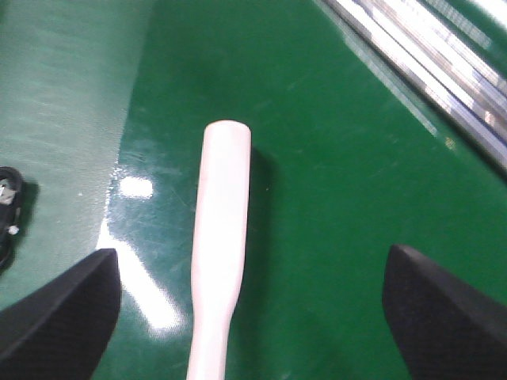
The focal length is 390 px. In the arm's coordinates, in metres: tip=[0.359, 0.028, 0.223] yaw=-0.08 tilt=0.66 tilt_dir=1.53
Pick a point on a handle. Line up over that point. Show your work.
Handle: pixel (224, 177)
Spot straight below the gripper: (254, 288)
Gap right in the picture ≈ -0.023 m
Gap up in the picture ≈ 0.079 m
Picture right, in the arm's axes = (cos(yaw), sin(yaw)) = (cos(-0.08), sin(-0.08)) = (0.997, -0.080)
Picture up, in the arm's axes = (-sin(yaw), cos(yaw)) = (0.080, 0.997)
Move = gap right × picture right + gap up × picture up = -0.023 × (0.997, -0.080) + 0.079 × (0.080, 0.997) = (-0.017, 0.081) m
New position = tip + move = (0.359, 0.028) + (-0.017, 0.081) = (0.342, 0.109) m
Length of the move = √((-0.017)² + 0.081²) = 0.083 m
Lined up before the move (within 0.02 m)? 0.083 ≥ 0.02, so no
